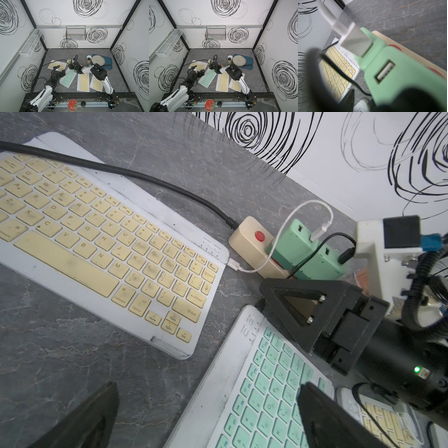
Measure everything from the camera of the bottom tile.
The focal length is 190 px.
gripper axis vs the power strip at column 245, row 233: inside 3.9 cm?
no
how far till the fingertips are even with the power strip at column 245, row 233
That'd be 188 mm.
